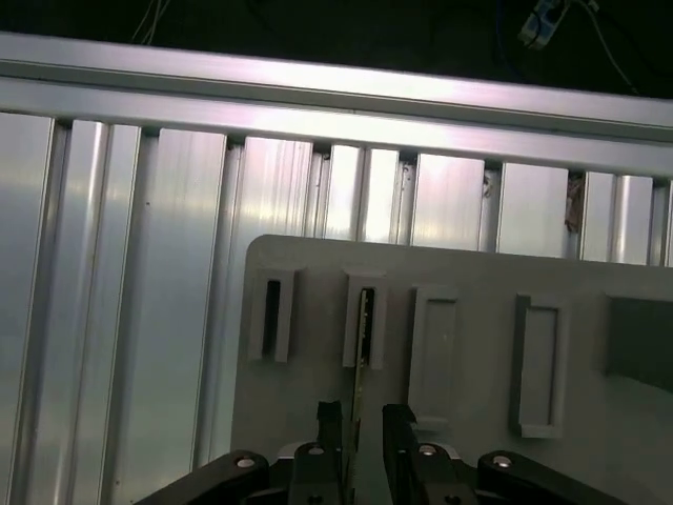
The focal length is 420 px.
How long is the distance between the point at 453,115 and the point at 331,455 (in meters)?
0.157

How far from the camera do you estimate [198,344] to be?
0.614ft

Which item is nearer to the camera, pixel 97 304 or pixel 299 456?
pixel 299 456

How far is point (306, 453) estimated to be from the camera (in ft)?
0.360

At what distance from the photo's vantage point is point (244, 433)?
7.09 inches

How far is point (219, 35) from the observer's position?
3.403 ft

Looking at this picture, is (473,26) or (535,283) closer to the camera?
(535,283)

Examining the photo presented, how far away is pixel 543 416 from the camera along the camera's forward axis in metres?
0.171

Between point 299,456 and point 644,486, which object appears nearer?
point 299,456

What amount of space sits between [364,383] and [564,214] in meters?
0.120

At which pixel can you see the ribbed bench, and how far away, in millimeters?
[157, 262], 189 millimeters

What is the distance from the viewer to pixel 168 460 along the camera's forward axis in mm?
185

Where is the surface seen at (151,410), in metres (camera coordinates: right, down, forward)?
(-0.082, 0.068, 0.186)

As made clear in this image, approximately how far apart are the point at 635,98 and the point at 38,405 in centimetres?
31.0

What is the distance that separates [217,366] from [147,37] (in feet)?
3.684

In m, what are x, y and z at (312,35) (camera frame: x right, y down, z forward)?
(-0.055, -0.560, 1.038)

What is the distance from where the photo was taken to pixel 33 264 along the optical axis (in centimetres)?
18.7

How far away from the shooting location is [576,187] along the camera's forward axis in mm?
195
